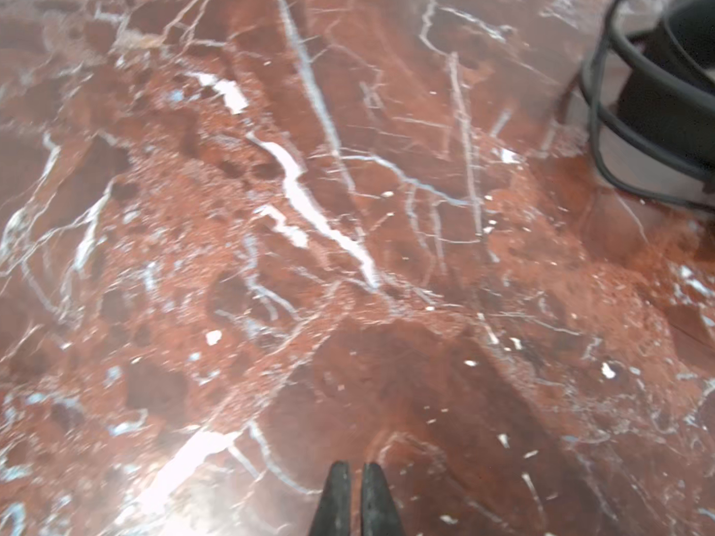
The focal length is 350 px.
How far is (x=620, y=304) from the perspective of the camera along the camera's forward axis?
180 mm

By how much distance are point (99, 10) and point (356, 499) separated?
367mm

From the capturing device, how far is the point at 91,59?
251 millimetres

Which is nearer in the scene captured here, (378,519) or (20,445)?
(378,519)

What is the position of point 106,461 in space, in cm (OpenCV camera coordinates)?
(-11.0, 7.9, 14.7)

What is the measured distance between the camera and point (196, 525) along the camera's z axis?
0.138 m

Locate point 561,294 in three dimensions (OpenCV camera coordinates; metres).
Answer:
(0.105, 0.013, 0.182)

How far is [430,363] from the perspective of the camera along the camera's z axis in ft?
0.547

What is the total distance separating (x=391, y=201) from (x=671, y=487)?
177mm

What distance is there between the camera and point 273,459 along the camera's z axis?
0.149m

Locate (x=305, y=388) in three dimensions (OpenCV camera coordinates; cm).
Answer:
(-2.4, 5.3, 16.1)

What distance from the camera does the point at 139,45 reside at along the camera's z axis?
10.14 inches

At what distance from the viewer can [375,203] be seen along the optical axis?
204 mm

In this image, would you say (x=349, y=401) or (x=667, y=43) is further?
(x=667, y=43)

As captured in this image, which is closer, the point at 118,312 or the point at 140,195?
the point at 118,312

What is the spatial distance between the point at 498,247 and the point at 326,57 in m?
0.175

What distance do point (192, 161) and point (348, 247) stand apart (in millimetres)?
111

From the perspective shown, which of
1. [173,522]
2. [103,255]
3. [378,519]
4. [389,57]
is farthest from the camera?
[389,57]

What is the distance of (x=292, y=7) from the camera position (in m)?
0.277

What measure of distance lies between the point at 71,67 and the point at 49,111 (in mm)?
39

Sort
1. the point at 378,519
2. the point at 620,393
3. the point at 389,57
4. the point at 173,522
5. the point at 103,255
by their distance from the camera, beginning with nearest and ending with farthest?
the point at 378,519 → the point at 173,522 → the point at 620,393 → the point at 103,255 → the point at 389,57

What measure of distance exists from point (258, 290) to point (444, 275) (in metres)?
0.098

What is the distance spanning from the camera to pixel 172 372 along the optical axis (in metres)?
0.163
